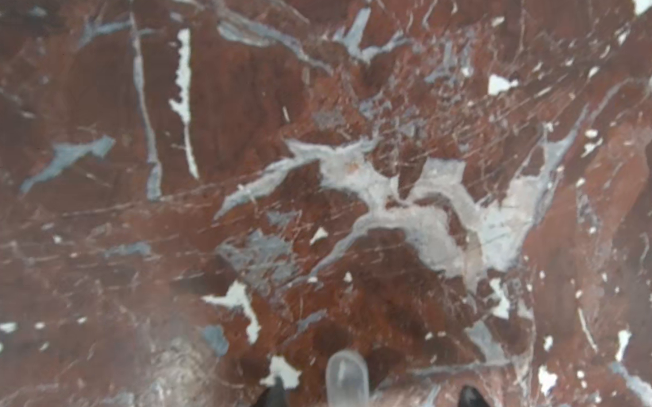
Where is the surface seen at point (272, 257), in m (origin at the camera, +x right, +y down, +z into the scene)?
(-0.013, 0.013, 0.104)

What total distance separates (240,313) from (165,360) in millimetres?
22

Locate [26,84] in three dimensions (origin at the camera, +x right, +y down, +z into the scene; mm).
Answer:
(-65, -25, 92)

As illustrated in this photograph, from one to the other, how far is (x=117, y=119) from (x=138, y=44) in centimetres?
1.7

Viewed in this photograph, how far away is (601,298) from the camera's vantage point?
0.113 metres

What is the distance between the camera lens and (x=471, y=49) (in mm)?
96

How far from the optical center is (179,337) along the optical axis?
0.347 ft

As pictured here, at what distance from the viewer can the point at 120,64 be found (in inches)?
3.64

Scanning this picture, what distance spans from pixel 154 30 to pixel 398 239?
7.6 centimetres

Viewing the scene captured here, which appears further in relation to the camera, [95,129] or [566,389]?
[566,389]

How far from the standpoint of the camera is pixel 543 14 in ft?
0.314

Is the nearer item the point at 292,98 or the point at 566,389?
the point at 292,98

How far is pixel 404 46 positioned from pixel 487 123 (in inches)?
1.17

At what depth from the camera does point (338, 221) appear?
103 mm

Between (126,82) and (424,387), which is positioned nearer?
(126,82)

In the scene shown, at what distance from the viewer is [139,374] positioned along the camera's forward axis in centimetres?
10.7

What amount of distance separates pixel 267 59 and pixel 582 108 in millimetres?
87

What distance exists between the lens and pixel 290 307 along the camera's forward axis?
0.106 meters

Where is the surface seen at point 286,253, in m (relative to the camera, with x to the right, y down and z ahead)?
(-0.010, 0.012, 0.104)

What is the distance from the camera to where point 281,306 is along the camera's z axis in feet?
0.348
